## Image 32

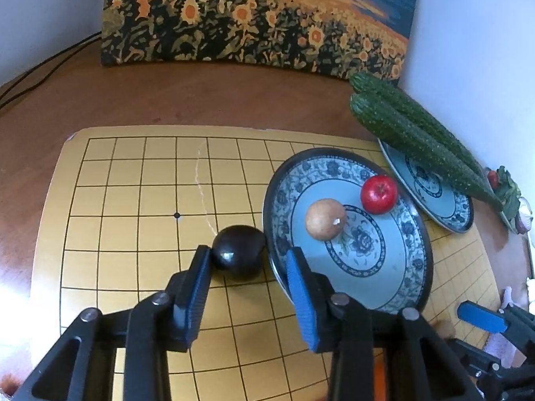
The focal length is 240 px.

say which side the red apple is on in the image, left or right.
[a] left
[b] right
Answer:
[b]
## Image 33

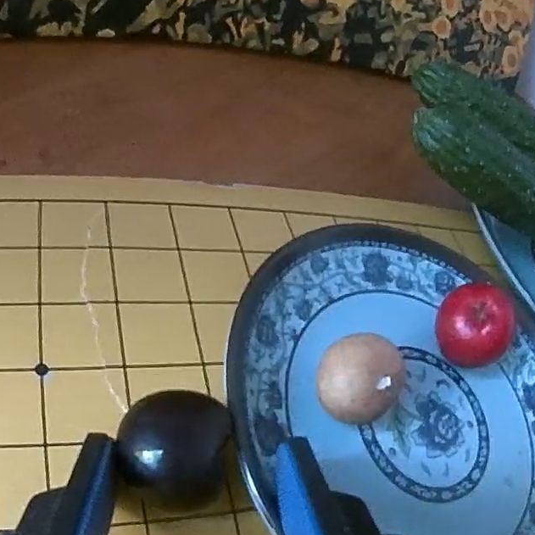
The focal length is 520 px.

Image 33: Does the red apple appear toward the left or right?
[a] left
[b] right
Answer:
[b]
